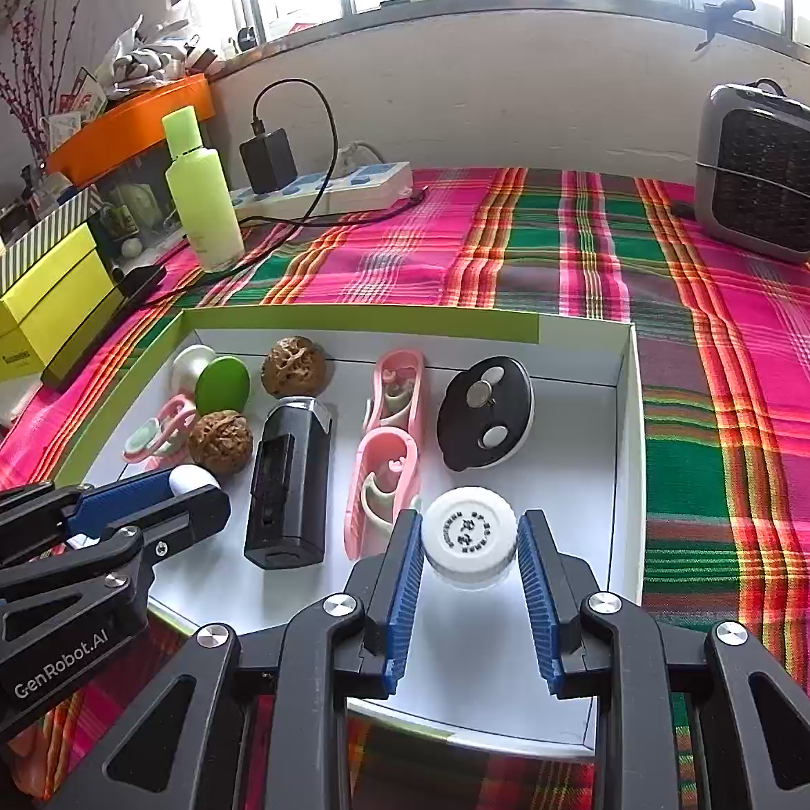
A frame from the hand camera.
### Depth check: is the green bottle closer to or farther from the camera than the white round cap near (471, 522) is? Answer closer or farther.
farther

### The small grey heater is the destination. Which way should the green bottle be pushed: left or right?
right

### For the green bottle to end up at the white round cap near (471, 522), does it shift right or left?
right

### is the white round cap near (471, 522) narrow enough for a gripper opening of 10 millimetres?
No

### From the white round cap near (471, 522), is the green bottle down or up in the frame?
up

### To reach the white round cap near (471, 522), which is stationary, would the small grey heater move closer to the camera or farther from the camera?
closer

